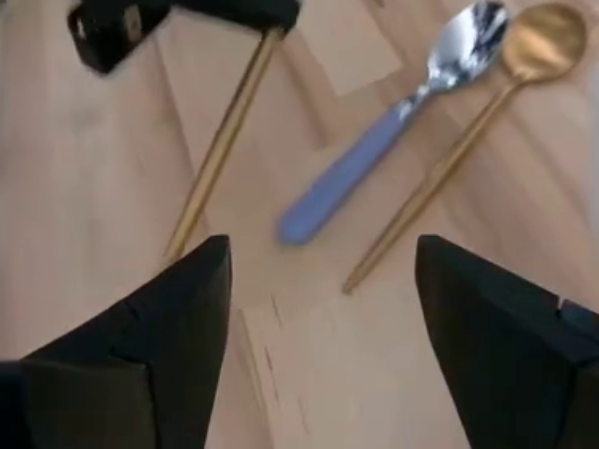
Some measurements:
The jaws are nearer to one of the lilac-blue handle near (306,217) and the gold spoon near (547,32), namely the lilac-blue handle.
Relative to the gripper, the lilac-handled silver spoon near (465,50) is on the right.
The remaining forward travel before the fingers are even with the lilac-handled silver spoon near (465,50) is 16.8 cm.
